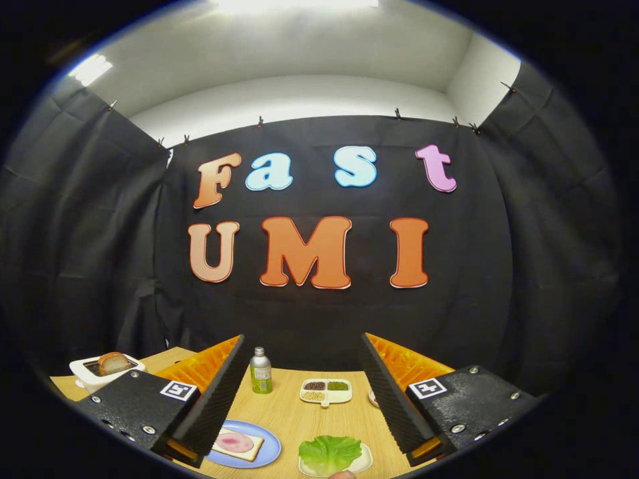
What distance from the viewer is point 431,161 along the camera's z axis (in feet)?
2.885

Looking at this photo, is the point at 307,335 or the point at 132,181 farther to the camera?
the point at 132,181

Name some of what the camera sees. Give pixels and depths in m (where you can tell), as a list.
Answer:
- leafy greens (330,453)
- toaster (106,369)
- table (300,412): 0.405 m
- blue plate (268,453)
- green bottle (261,371): 0.498 m
- small white tray (364,464)

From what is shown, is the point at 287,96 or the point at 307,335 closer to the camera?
the point at 307,335

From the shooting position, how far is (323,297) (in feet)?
2.709

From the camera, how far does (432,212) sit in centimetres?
82.6

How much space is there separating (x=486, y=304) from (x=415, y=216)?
56.3 cm

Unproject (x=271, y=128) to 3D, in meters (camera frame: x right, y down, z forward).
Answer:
(-0.254, -0.723, 1.058)

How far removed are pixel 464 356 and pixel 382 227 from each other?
786 mm

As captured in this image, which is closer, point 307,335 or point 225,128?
point 307,335

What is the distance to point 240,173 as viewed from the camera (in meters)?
1.020

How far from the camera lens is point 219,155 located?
3.552 feet

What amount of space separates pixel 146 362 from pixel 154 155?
4.669 feet

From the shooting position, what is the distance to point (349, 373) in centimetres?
65.5

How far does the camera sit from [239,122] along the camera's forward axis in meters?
1.246

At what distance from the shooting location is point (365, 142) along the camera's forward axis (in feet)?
3.085

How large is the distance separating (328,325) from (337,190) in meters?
0.636

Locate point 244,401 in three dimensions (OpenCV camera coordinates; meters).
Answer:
(-0.208, 0.537, 0.432)
